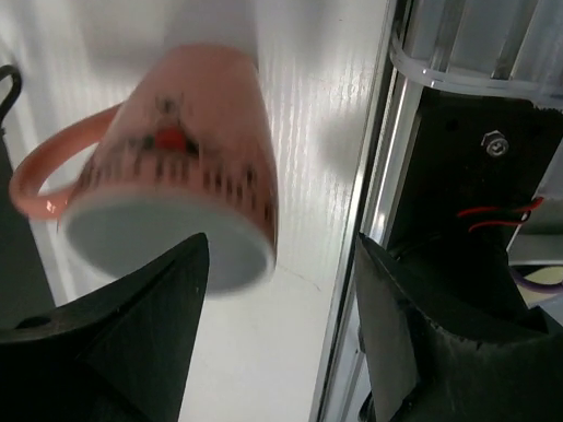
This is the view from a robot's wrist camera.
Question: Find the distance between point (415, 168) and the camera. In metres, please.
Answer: The depth is 0.217 m.

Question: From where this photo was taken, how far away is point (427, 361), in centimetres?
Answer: I'd estimate 6.4 cm.

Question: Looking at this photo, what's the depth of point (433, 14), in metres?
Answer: Somewhere near 0.173 m.

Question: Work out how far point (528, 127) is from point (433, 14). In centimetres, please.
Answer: About 7.5 cm, straight-line.

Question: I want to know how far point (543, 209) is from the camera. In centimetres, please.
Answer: It's roughly 23.1 cm from the lens.

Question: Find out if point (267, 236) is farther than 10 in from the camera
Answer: no

